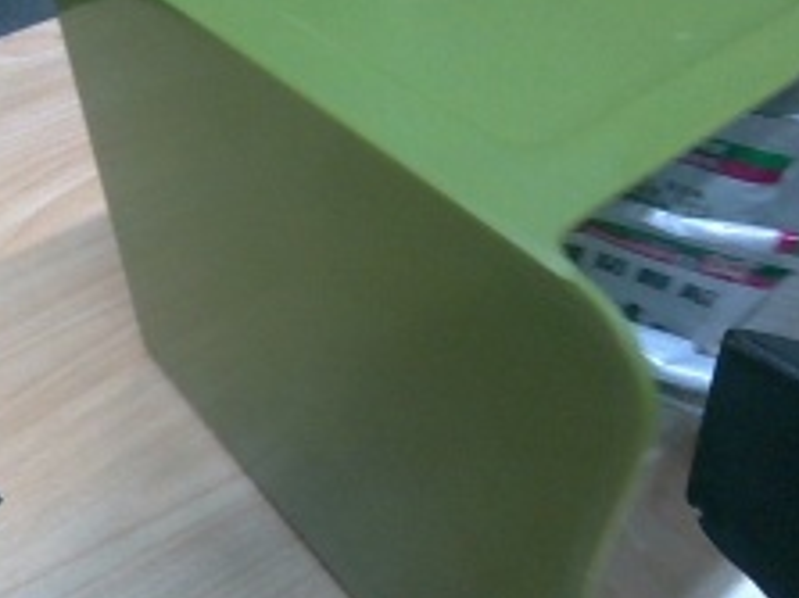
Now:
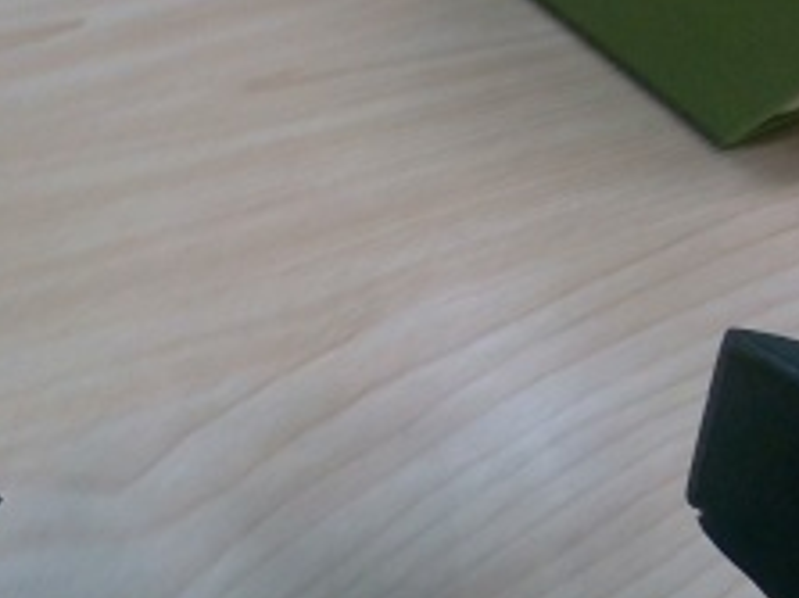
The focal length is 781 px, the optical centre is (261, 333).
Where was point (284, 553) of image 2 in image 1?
out of view
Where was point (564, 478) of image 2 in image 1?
out of view
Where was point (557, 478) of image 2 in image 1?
out of view
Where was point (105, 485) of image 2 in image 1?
out of view
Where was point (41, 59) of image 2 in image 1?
out of view
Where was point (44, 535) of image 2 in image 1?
out of view
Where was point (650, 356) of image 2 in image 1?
out of view
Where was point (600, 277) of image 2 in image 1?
out of view
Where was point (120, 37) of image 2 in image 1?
out of view
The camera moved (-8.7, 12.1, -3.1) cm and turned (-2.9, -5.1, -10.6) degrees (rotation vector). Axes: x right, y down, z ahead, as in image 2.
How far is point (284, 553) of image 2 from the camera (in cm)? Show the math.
In image 1: out of view, so can't triangulate
Depth by eye ≈ 14.3 cm
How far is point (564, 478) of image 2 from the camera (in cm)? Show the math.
In image 1: out of view, so can't triangulate
Depth by eye ≈ 15.0 cm
